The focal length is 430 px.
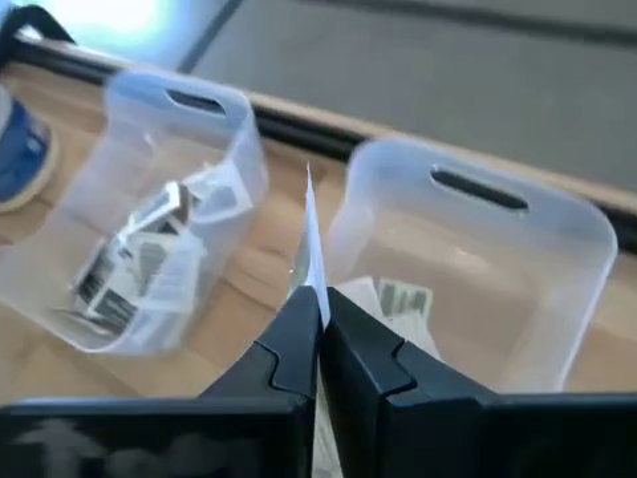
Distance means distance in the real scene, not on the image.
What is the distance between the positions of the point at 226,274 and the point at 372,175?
138mm

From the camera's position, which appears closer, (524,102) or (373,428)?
(373,428)

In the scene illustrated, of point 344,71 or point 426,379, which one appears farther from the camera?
point 344,71

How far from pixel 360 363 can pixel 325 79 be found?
1.515 meters

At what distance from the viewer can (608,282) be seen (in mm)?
280

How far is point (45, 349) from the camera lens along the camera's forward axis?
0.333 metres

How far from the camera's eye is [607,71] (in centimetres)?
128.9

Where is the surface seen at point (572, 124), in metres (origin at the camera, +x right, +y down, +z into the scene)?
(0.699, -0.318, 1.241)

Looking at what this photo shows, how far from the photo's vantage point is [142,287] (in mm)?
295

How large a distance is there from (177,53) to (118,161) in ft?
4.940

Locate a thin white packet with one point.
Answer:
[311,239]

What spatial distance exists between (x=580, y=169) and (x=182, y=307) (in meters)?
1.209

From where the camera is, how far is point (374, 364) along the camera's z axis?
0.069 m

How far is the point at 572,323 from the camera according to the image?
26.9 cm

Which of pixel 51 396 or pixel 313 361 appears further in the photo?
pixel 51 396

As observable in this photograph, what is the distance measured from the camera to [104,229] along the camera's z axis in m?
0.369

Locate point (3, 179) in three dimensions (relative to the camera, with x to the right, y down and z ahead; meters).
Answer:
(-0.283, -0.053, 0.363)

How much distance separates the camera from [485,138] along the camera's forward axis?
1270 millimetres
